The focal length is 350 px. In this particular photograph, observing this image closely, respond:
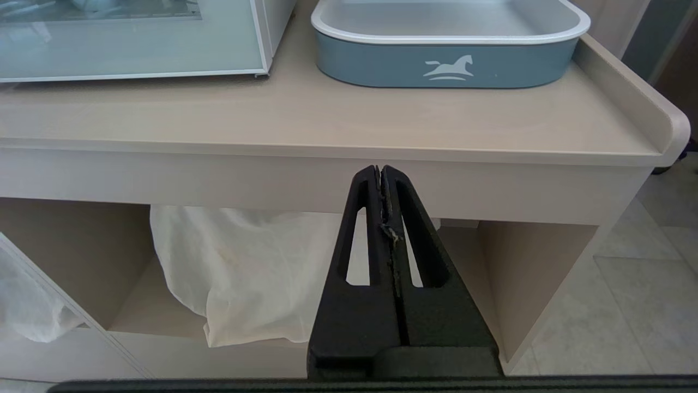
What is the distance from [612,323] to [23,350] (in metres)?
1.69

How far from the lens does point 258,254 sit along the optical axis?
65.3 cm

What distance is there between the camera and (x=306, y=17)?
609 millimetres

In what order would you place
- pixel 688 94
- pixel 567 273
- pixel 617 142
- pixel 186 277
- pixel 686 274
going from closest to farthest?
pixel 617 142
pixel 567 273
pixel 186 277
pixel 686 274
pixel 688 94

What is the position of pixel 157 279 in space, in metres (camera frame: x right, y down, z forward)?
(-0.456, 0.199, 0.827)

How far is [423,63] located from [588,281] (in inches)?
47.10

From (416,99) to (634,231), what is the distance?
1.43 m

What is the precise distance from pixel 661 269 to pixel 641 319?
0.25 meters

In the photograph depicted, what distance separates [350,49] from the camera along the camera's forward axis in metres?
0.41

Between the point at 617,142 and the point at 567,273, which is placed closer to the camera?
the point at 617,142

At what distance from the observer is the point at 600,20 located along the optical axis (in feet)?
2.92

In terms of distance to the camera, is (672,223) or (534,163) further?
(672,223)

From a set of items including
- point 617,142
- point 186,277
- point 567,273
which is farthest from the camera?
point 186,277

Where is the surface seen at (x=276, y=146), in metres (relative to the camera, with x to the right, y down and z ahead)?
(-0.073, -0.050, 0.352)

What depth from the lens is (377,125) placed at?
0.37m

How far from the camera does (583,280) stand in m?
1.22

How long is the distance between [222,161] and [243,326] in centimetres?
46.2

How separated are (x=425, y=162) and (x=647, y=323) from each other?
1257 mm

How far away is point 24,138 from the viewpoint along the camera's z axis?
14.79 inches

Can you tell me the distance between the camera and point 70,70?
43.3 cm

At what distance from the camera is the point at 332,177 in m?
0.37

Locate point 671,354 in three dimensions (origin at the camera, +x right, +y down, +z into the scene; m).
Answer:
(0.987, 0.486, 1.055)

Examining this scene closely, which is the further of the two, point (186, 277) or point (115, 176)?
point (186, 277)
